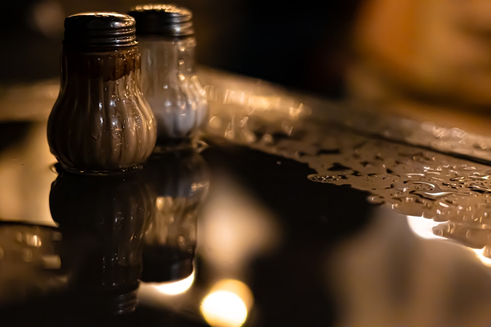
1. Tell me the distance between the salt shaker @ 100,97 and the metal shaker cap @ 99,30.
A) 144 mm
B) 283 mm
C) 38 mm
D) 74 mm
C) 38 mm
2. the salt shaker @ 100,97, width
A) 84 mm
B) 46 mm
B) 46 mm
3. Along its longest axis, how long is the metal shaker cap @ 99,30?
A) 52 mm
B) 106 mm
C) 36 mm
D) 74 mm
C) 36 mm
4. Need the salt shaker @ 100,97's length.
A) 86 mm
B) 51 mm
A) 86 mm
